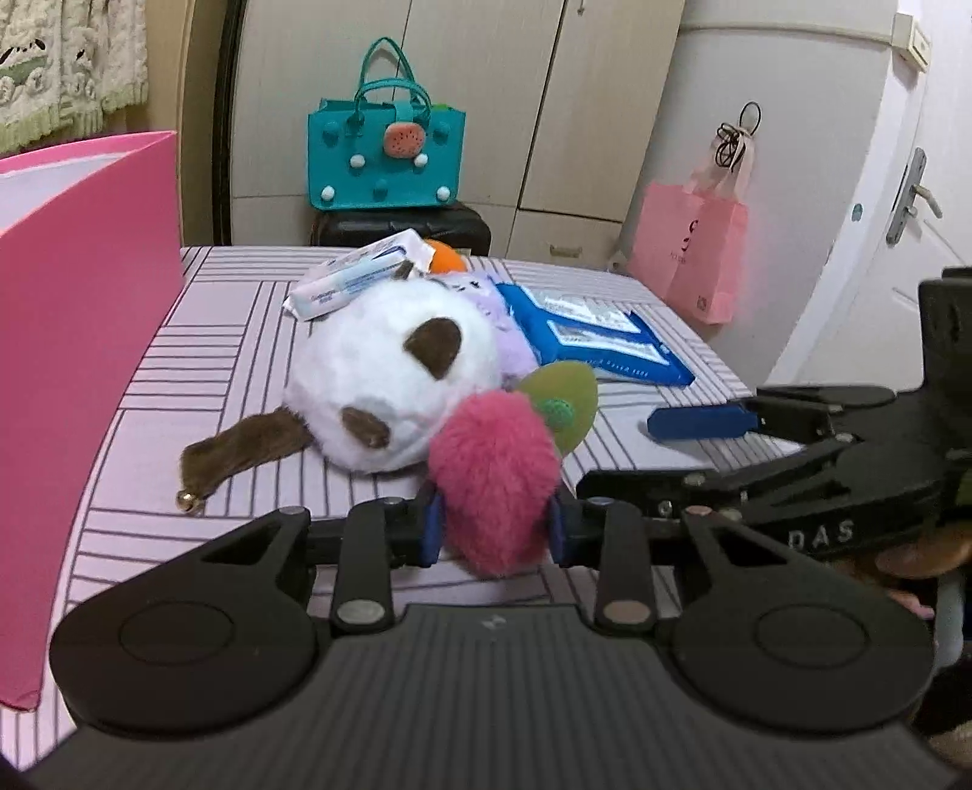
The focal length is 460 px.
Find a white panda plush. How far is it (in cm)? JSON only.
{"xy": [379, 374], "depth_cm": 14.6}
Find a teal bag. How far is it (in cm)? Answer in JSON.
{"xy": [393, 155], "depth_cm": 74.1}
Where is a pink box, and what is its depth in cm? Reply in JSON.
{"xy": [113, 245], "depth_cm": 14.9}
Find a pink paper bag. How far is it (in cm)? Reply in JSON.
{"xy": [690, 237], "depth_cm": 90.2}
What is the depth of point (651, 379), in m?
0.278
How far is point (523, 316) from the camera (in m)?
0.258
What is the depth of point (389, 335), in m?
0.147
